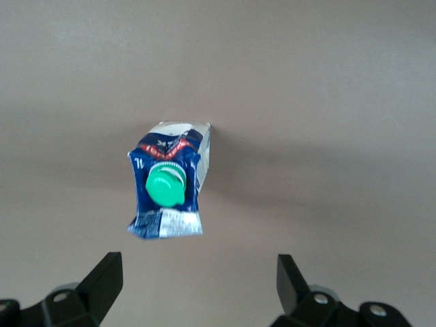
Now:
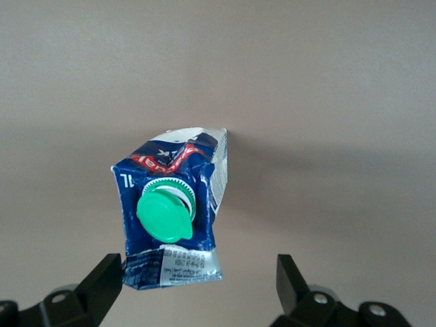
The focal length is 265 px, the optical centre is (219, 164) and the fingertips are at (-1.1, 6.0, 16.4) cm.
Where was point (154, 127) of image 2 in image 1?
[149, 119]
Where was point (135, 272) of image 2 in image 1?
[142, 227]
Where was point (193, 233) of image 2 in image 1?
[184, 200]
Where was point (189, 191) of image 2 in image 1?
[182, 173]
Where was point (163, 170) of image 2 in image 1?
[163, 157]
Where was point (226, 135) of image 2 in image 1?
[209, 129]
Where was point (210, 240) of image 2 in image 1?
[195, 206]
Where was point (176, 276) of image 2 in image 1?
[171, 231]
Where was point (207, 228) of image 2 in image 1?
[193, 198]
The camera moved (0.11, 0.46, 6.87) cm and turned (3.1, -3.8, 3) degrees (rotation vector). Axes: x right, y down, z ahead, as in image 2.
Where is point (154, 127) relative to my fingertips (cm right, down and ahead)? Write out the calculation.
Match in image 1: (149, 119)
Lens distortion: small, but there's too little parallax to triangulate reliably
Estimated depth ≈ 32.6 cm
Right of the camera = (x - centre x) · depth / focal length = (154 - 219) · 32.6 / 265 = -8.0 cm
Down from the camera = (y - centre y) · depth / focal length = (127 - 164) · 32.6 / 265 = -4.6 cm
Offset = (right, down, depth) - fingertips = (-8.0, -4.6, 32.6) - (-1.1, 6.0, 16.4) = (-6.9, -10.6, 16.2) cm
Would the fingertips close on that exact spot? no
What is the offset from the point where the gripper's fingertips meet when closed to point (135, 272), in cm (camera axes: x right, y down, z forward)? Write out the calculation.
Match in image 1: (142, 227)
Lens distortion: small
With the camera's turn undone = (142, 227) rotated by (-3.1, 3.8, -3) degrees = (163, 245)
Parallax in x = 163 - 135 = 28 px
Pixels from centre = 163 - 219 = -56 px
Depth = (focal length · move right - pixels from centre · move ahead) / parallax = (265 · 0.11 - (-56) · 6.87) / 28 = (29.15 - (-384.72)) / 28 = 413.87 / 28 = 14.8 cm
Right of the camera = (x - centre x) · depth / focal length = (135 - 219) · 14.8 / 265 = -4.7 cm
Down from the camera = (y - centre y) · depth / focal length = (272 - 164) · 14.8 / 265 = 6.0 cm
Offset = (right, down, depth) - fingertips = (-4.7, 6.0, 14.8) - (-1.1, 6.0, 16.4) = (-3.6, 0.0, -1.6) cm
Would the fingertips close on that exact spot? maybe
